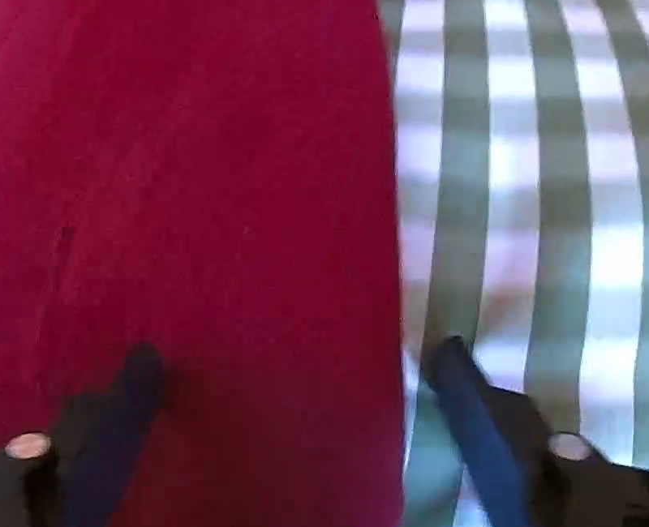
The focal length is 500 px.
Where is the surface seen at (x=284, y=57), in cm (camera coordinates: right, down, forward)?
(-1.3, -6.8, 15.5)

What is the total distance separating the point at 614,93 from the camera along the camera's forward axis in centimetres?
12.6

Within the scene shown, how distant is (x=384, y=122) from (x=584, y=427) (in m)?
0.10

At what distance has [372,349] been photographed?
0.394 ft

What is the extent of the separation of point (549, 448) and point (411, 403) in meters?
0.04

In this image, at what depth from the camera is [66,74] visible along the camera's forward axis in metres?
0.18

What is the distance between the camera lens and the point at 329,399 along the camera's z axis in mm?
118

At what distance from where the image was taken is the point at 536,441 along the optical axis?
0.08 meters

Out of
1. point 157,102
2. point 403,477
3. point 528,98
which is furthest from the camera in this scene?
point 157,102

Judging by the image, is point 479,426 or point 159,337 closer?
point 479,426

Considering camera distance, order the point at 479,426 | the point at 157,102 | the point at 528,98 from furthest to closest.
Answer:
the point at 157,102 > the point at 528,98 > the point at 479,426

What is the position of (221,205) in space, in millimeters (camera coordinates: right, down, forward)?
(-29, -16, 139)

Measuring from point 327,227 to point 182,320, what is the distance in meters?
0.05

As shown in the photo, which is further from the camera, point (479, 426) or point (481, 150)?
point (481, 150)

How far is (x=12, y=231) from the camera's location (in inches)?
6.04

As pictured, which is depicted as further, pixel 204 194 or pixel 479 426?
pixel 204 194

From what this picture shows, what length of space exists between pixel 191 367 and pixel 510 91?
0.12m

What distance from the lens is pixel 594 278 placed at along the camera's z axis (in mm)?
113

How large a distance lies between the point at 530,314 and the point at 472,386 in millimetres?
31

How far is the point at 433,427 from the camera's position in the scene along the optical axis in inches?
4.56

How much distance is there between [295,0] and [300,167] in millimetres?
74

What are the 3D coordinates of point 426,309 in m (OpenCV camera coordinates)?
(0.026, 0.012, 0.124)

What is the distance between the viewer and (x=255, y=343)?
12.4 centimetres
